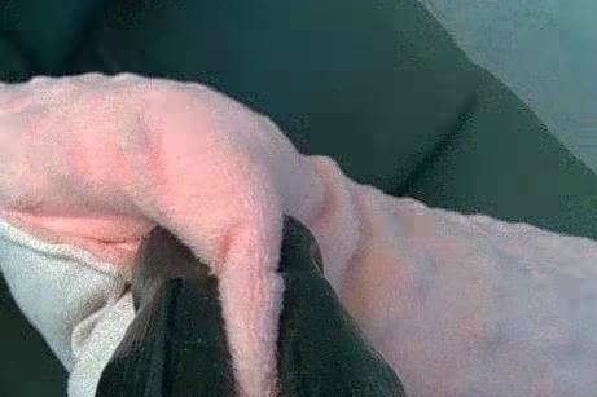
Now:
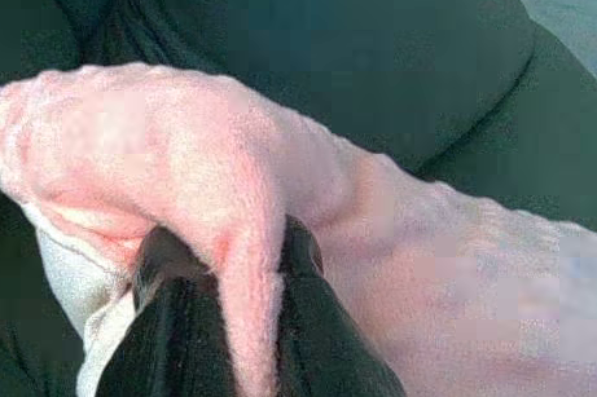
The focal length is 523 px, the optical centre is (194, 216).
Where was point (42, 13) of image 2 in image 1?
[6, 64]
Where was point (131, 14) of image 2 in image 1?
[92, 65]
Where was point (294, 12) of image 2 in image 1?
[241, 58]
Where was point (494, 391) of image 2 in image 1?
moved
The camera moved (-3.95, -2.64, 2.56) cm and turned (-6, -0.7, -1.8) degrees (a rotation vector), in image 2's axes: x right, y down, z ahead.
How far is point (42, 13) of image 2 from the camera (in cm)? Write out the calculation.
Same point in image 1: (6, 64)
Lens distortion: small
With the camera's turn undone = (6, 64) rotated by (6, 0.7, 1.8) degrees = (12, -3)
Disparity in x = 12 − 42 = -30 px
Pixels from centre = 12 − 194 = -182 px
Depth = (focal length × move right − pixels from centre × move ahead) ÷ disparity = (523 × (-3.95) − (-182) × 2.56) ÷ (-30) = (-2065.85 − (-465.92)) ÷ (-30) = -1599.93 ÷ (-30) = 53.3 cm
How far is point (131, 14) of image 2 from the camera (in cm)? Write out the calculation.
Same point in image 1: (92, 65)
Lens distortion: small
With the camera's turn undone = (92, 65) rotated by (6, 0.7, 1.8) degrees = (101, 1)
Disparity in x = 101 − 131 = -30 px
Pixels from centre = 101 − 194 = -93 px
Depth = (focal length × move right − pixels from centre × move ahead) ÷ disparity = (523 × (-3.95) − (-93) × 2.56) ÷ (-30) = (-2065.85 − (-238.08)) ÷ (-30) = -1827.77 ÷ (-30) = 60.9 cm
